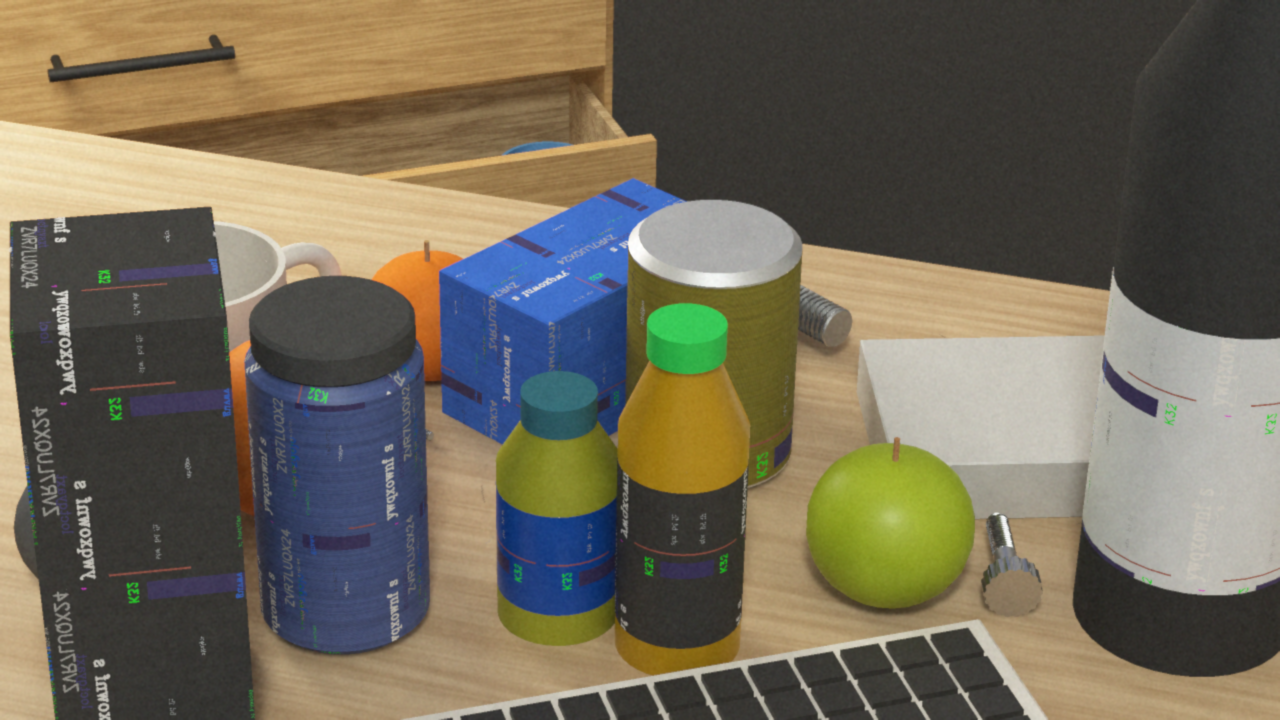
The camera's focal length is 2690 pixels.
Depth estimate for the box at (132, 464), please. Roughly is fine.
37 inches
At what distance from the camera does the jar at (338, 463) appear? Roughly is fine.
40 inches
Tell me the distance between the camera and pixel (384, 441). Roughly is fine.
40 inches
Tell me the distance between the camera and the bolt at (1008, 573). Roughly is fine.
43 inches
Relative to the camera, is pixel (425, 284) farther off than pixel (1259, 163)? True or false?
true
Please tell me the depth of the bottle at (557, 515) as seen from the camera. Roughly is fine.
41 inches
